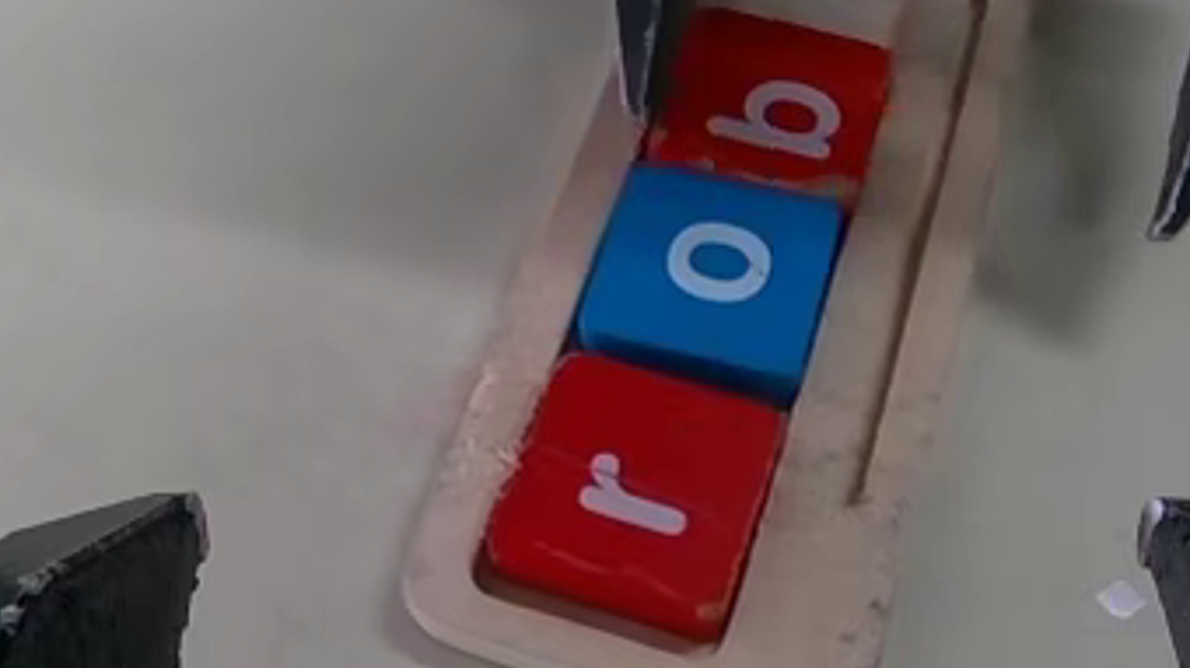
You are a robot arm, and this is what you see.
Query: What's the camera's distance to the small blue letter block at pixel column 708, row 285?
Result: I'd estimate 7.4 in.
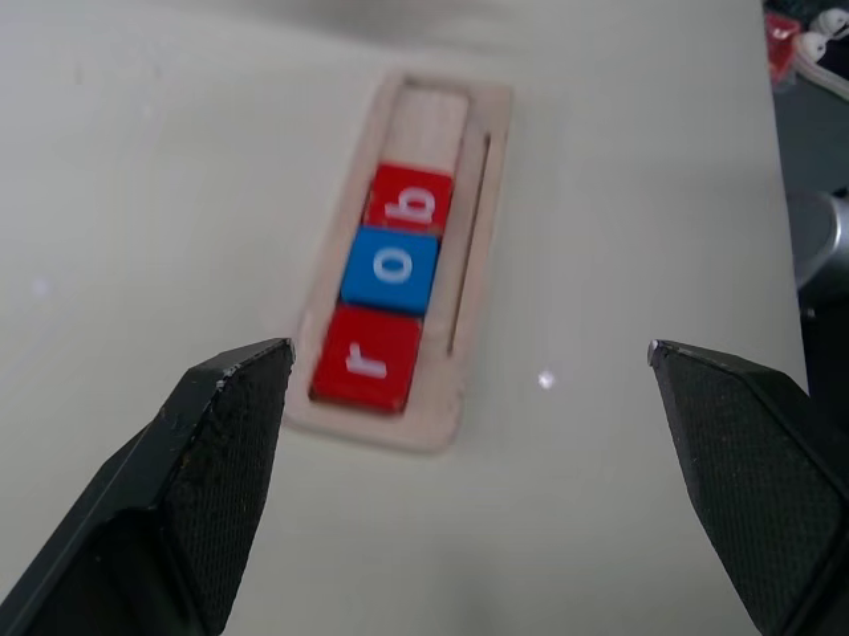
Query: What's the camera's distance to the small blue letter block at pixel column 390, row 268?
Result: I'd estimate 7.4 in.
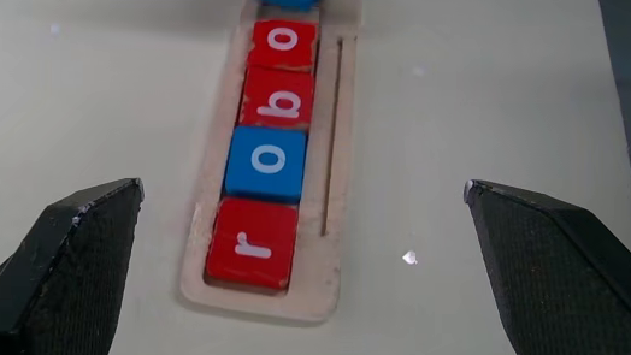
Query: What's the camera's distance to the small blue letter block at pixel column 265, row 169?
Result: I'd estimate 7.7 in.
